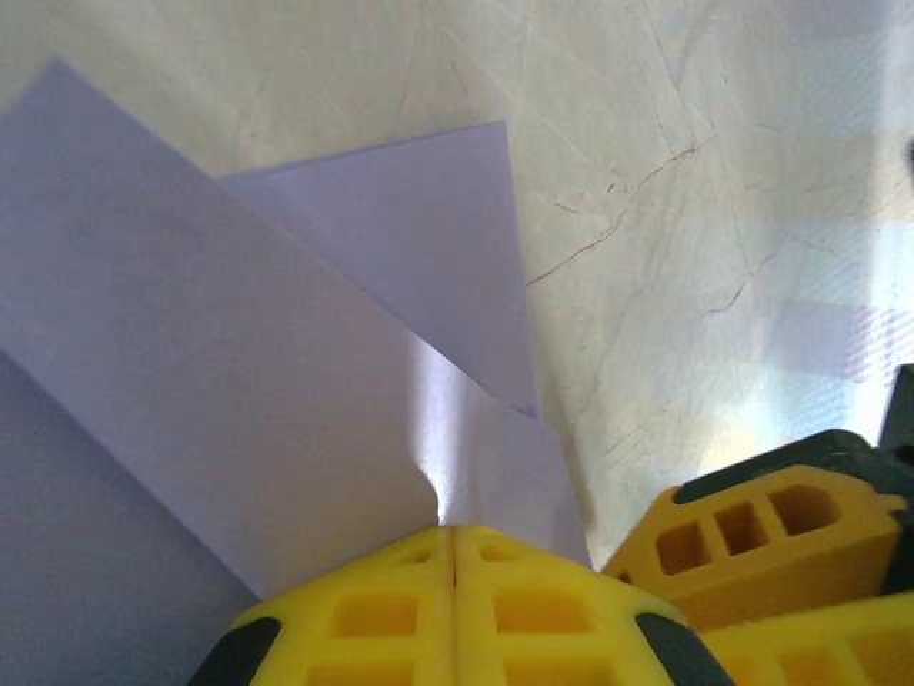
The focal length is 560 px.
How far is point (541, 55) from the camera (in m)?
0.092
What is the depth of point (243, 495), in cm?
6.7
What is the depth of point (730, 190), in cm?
15.2
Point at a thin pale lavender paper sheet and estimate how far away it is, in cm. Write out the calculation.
Location: (280, 413)
Endpoints: (168, 507), (340, 278)
Size in the image = √((340 - 168)² + (507 - 278)²) = 286 px
Real size ≈ 3.3 cm
Distance = focal length · real size / size in the image = 560 · 3.3 / 286 = 6.5 cm
